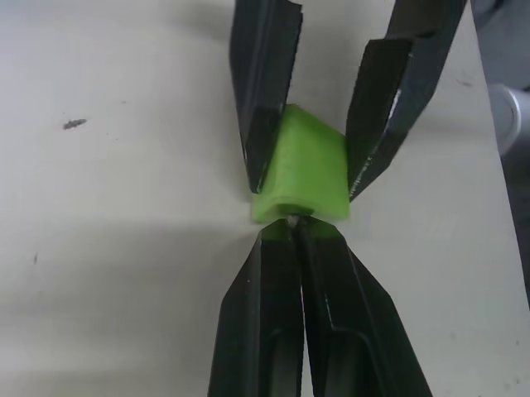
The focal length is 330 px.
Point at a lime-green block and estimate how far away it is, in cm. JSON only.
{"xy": [306, 182], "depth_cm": 9.1}
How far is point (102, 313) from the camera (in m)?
0.094
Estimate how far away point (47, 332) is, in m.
0.091
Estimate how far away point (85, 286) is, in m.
0.096
